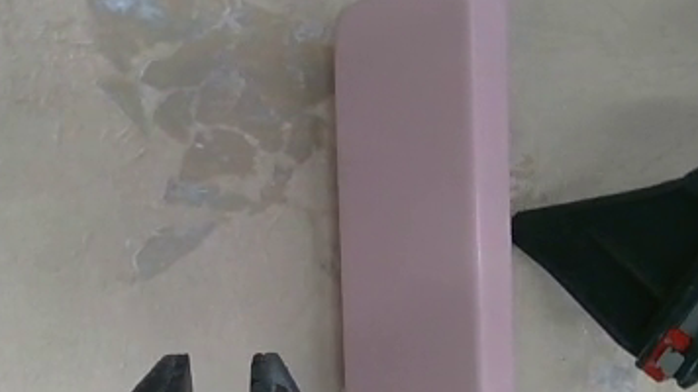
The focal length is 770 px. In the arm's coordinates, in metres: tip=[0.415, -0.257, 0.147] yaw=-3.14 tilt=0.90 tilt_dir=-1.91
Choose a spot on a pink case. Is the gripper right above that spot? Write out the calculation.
Pink case: pixel (420, 48)
Where the gripper would land: (91, 312)
Gap right in the image ≈ 0.089 m
Gap up in the image ≈ 0.085 m
Image right, in the arm's axes = (cos(yaw), sin(yaw)) = (cos(-3.14), sin(-3.14)) = (-1.000, -0.002)
Image up, in the arm's axes = (-sin(yaw), cos(yaw)) = (0.002, -1.000)
Move = gap right × image right + gap up × image up = 0.089 × (-1.000, -0.002) + 0.085 × (0.002, -1.000) = (-0.089, -0.085) m
Goal = tip + move = (0.415, -0.257) + (-0.089, -0.085) = (0.326, -0.342) m
Distance to move = √((-0.089)² + (-0.085)²) = 0.123 m
Lined up (within 0.02 m)? 0.123 ≥ 0.02, so no
